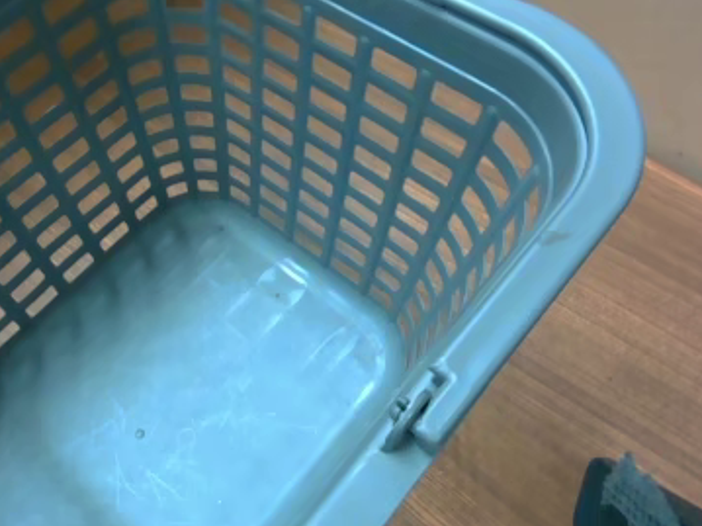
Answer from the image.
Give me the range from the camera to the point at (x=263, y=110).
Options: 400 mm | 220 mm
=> 400 mm
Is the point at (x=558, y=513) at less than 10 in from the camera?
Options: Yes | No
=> No
